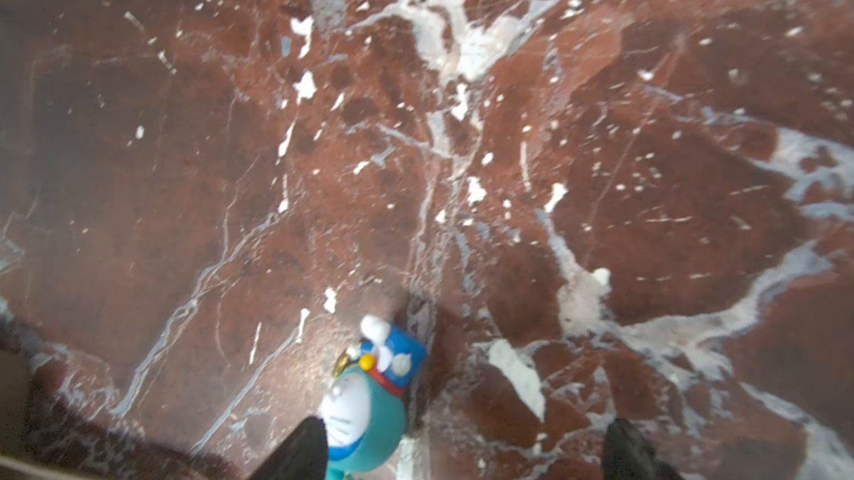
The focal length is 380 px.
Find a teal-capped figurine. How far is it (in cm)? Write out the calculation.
Pixel: (362, 410)
Edges: (324, 397), (401, 435)
Apparent span = √((401 - 324)² + (435 - 397)²) = 86 px
Physical span ≈ 2.7 cm
Distance from the camera = focal length × physical span / apparent span = 380 × 2.7 / 86 = 11.9 cm
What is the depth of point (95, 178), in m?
0.173
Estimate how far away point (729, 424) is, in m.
0.116
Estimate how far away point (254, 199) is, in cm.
15.6
